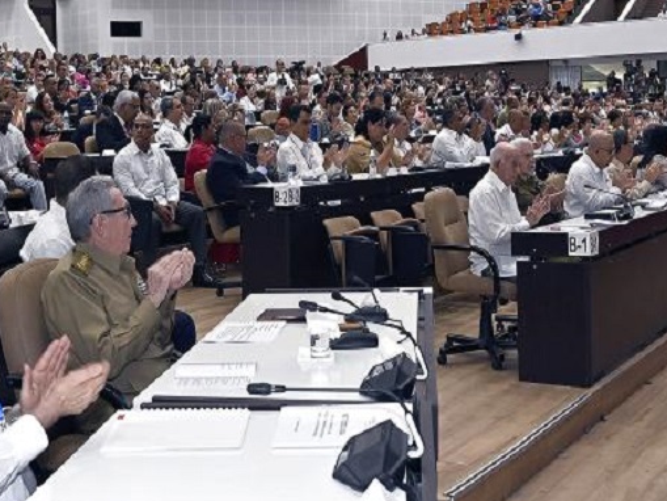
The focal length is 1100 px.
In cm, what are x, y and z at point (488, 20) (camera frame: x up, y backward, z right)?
(532, -2548, 358)

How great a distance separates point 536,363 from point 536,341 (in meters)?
0.11

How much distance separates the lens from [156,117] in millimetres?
14305

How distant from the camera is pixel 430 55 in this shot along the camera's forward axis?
81.4 ft

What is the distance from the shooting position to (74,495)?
6.58 feet

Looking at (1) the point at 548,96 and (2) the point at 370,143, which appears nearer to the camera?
(2) the point at 370,143

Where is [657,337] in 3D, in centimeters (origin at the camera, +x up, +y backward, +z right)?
(-50, -630, 185)

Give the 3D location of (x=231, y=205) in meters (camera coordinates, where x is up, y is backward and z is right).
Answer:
(0.33, -8.07, -0.75)

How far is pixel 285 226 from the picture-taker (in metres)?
7.18

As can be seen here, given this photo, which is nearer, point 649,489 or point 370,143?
point 649,489

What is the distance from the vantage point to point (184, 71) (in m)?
20.1

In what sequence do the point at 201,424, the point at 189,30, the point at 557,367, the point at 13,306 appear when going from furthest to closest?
the point at 189,30 → the point at 557,367 → the point at 13,306 → the point at 201,424

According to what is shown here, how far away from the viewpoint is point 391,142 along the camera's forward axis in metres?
9.28

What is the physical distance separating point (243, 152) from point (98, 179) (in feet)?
16.1

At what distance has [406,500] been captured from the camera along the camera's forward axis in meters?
2.02

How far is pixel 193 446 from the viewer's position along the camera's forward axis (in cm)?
226

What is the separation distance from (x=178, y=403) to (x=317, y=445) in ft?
1.65

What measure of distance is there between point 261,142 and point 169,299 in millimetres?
7498

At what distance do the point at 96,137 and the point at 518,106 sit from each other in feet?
26.0

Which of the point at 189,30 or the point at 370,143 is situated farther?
the point at 189,30

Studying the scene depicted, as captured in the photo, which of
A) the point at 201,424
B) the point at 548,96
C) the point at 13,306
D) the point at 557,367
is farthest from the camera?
the point at 548,96

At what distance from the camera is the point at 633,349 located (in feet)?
19.3

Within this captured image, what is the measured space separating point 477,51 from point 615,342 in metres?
19.2
